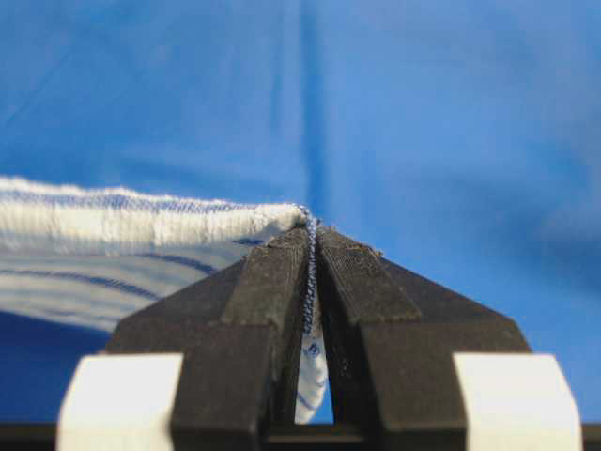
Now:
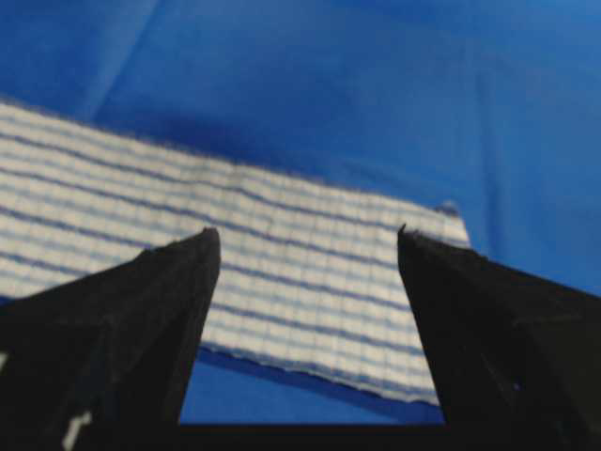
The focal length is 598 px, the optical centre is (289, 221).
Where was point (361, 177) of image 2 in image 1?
[146, 174]
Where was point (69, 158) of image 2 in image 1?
out of view
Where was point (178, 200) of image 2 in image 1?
out of view
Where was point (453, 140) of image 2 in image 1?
[269, 96]
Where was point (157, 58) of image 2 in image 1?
out of view
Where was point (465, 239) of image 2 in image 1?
hidden
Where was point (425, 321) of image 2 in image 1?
on the gripper
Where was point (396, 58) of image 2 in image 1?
out of view
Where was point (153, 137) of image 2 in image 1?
out of view
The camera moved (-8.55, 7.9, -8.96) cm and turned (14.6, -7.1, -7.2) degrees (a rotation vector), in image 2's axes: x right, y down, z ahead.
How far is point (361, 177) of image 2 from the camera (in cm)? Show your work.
In image 1: (146, 174)
Lens distortion: small
Corrected for the turn = (146, 174) rotated by (-14.6, 7.1, 7.2) degrees = (219, 314)
Shift in x = 219 - 361 = -142 px
Pixels from centre = 219 - 289 = -70 px
Depth = (focal length · move right - pixels from centre · move ahead) / shift = (598 · (-8.55) - (-70) · (-8.96)) / (-142) = (-5112.9 - 627.2) / (-142) = -5740.1 / (-142) = 40.4 cm
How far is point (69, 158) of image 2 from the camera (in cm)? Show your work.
In image 1: out of view, so can't triangulate
Estimated depth ≈ 37.6 cm
